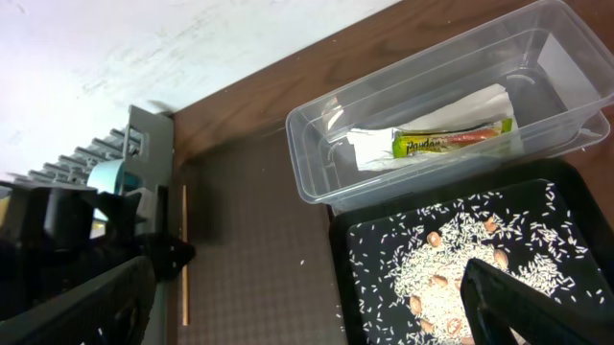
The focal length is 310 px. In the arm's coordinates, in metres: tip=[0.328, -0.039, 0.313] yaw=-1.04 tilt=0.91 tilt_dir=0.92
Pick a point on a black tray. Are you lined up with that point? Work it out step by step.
Black tray: pixel (553, 171)
Going straight down, the gripper lands at: (424, 296)
Gap right in the picture ≈ 0.151 m
Gap up in the picture ≈ 0.126 m
Picture right, in the arm's axes = (cos(yaw), sin(yaw)) = (cos(-1.04), sin(-1.04)) = (0.506, -0.862)
Picture up, in the arm's axes = (-sin(yaw), cos(yaw)) = (0.862, 0.506)
Move = gap right × picture right + gap up × picture up = 0.151 × (0.506, -0.862) + 0.126 × (0.862, 0.506) = (0.185, -0.066) m
New position = tip + move = (0.328, -0.039) + (0.185, -0.066) = (0.513, -0.105) m
Length of the move = √(0.185² + (-0.066)²) = 0.196 m
Lined up (within 0.02 m)? 0.196 ≥ 0.02, so no
